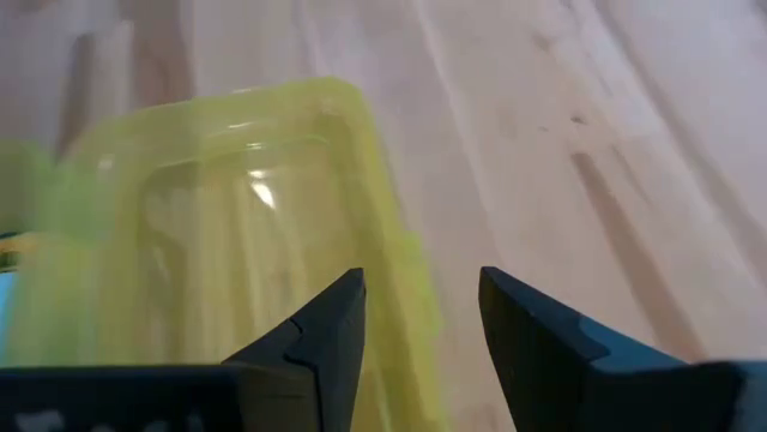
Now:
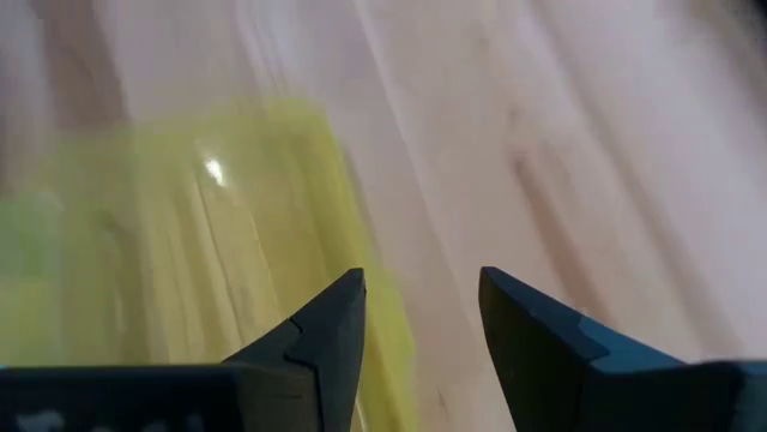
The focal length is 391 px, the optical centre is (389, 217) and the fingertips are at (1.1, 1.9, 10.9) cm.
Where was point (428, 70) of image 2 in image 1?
[487, 71]
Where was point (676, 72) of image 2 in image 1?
out of view
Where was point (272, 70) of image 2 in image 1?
[330, 69]
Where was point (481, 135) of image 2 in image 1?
[540, 133]
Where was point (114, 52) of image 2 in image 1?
[190, 51]
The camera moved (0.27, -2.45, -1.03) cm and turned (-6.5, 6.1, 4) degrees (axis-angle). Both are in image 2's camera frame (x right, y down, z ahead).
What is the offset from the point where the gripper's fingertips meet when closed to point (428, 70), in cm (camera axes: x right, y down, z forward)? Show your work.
Same point in image 1: (487, 71)
Lens distortion: small
With the camera's turn undone = (487, 71) rotated by (6.5, -6.1, -4) degrees = (435, 16)
Shift in y = 16 - 70 = -54 px
Pixels from centre = 16 - 217 = -201 px
Depth = (focal length × move down - pixels from centre × move ahead) / shift = (391 × (-2.45) - (-201) × (-1.03)) / (-54) = (-957.95 - 207.03) / (-54) = -1164.98 / (-54) = 21.6 cm
Right of the camera = (x - centre x) × depth / focal length = (428 - 389) × 21.6 / 391 = 2.2 cm
Down from the camera = (y - centre y) × depth / focal length = (70 - 217) × 21.6 / 391 = -8.1 cm
Offset = (right, down, depth) - fingertips = (2.2, -8.1, 21.6) - (1.1, 1.9, 10.9) = (1.1, -10.0, 10.7) cm
Is that point where the fingertips would close? no
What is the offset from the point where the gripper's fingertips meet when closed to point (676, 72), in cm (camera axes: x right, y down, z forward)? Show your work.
Same point in image 1: out of view, so can't triangulate
Depth ≈ 19.9 cm
Right of the camera ≈ 14.8 cm
Down from the camera ≈ -7.5 cm
Offset = (right, down, depth) - fingertips = (14.8, -7.5, 19.9) - (1.1, 1.9, 10.9) = (13.7, -9.4, 9.0) cm
Is that point where the fingertips would close? no
